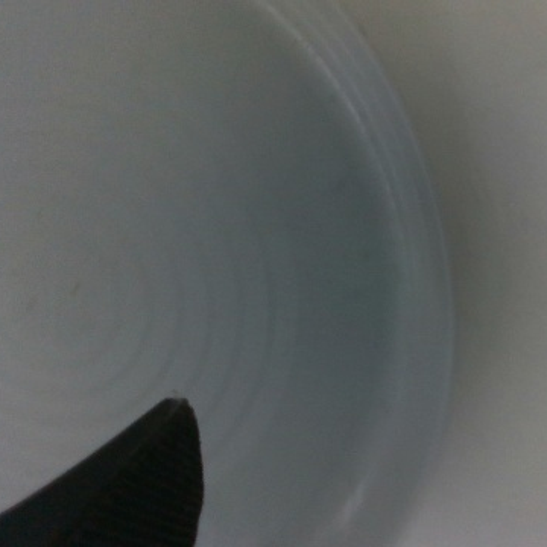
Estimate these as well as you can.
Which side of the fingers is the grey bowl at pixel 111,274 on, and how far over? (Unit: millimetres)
Best guess: 71 millimetres left.
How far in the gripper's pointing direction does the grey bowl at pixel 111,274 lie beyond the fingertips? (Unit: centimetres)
Roughly 6.0 centimetres.
